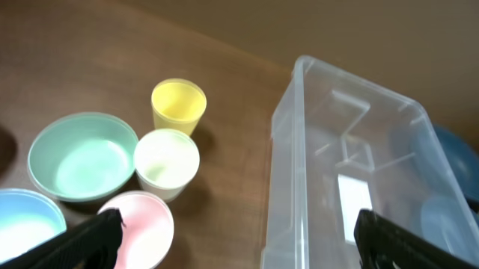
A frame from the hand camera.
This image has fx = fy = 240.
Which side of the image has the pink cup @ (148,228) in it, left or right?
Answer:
Left.
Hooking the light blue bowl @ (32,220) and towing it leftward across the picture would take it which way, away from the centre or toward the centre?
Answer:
Away from the centre.
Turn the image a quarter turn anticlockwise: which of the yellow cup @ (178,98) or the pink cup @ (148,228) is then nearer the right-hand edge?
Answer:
The pink cup.
